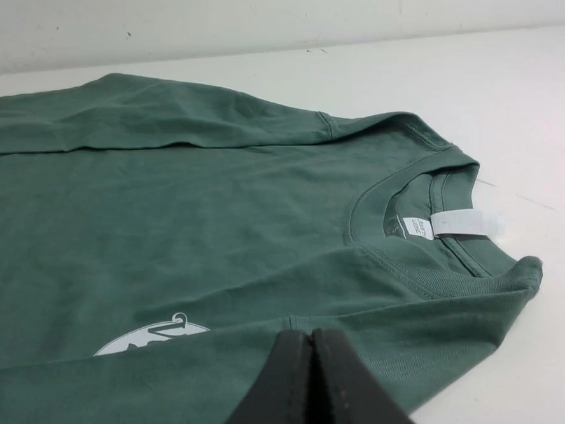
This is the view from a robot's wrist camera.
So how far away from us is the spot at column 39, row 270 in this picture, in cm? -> approx. 39.4 cm
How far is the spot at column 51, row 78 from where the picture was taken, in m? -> approx. 0.722 m
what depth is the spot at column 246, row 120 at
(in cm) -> approx. 55.7 cm
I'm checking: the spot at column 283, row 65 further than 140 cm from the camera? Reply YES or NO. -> NO
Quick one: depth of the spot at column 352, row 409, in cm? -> approx. 8.3 cm
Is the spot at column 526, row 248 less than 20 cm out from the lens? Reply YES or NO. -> NO
